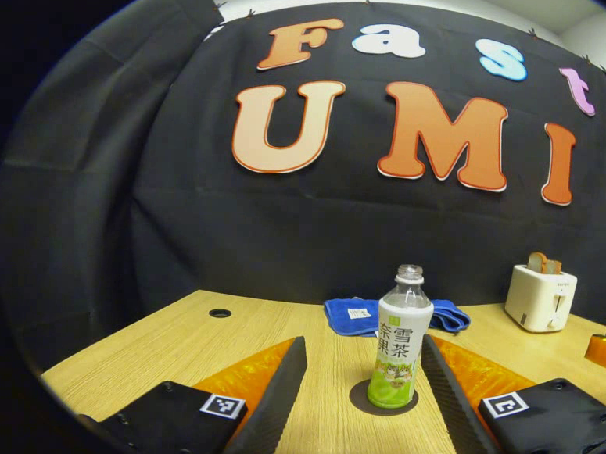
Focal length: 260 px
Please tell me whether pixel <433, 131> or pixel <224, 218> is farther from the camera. pixel <224, 218>
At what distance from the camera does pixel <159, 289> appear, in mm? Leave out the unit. 693
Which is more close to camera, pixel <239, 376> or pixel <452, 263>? pixel <239, 376>
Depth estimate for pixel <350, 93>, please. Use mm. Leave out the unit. 587
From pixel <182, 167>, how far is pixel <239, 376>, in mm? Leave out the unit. 726
